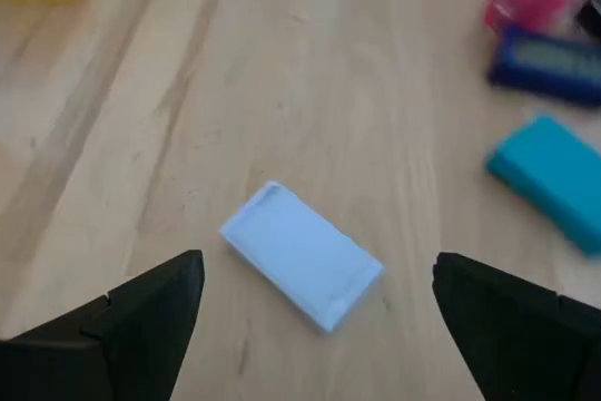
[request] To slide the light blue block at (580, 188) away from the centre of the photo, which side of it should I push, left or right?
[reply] left
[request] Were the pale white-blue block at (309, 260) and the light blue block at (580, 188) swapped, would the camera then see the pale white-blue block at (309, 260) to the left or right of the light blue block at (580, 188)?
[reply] right
